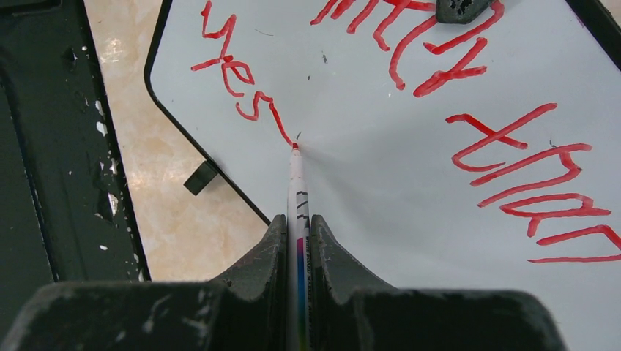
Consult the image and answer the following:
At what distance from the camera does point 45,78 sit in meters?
0.243

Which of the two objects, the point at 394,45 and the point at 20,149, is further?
the point at 20,149

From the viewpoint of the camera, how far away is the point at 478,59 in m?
0.118

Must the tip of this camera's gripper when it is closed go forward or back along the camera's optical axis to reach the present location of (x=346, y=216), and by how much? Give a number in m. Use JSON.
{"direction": "forward", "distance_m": 0.048}

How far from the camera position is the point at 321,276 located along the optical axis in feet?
0.251

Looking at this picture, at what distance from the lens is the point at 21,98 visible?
240mm

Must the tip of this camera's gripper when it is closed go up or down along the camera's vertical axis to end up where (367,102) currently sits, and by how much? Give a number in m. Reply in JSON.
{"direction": "up", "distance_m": 0.056}

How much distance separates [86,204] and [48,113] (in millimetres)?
76

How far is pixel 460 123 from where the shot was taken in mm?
133

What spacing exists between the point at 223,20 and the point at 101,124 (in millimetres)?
153

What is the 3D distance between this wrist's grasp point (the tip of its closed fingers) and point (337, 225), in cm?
6.1

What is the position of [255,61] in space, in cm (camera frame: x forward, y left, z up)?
(16.9, 3.0, 6.3)

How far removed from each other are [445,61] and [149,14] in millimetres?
242

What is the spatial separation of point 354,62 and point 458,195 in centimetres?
8.0

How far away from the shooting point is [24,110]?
0.788 ft

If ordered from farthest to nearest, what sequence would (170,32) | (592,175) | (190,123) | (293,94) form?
1. (190,123)
2. (170,32)
3. (293,94)
4. (592,175)

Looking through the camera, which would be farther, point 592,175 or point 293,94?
point 293,94

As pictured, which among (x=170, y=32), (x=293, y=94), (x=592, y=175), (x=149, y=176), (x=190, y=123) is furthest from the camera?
(x=149, y=176)

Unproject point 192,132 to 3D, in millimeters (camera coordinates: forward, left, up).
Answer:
(232, 87, 33)

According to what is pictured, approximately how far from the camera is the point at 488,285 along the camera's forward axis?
0.560 ft

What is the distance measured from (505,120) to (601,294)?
0.312 ft

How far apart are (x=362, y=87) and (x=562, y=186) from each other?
3.65 inches

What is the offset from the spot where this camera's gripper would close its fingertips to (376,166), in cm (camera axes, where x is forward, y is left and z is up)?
(1.7, -3.8, 2.6)

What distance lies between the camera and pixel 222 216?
0.263m

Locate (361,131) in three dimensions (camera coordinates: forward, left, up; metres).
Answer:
(0.160, -0.026, 0.023)

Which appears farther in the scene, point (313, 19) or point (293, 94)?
point (293, 94)

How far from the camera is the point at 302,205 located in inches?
5.55
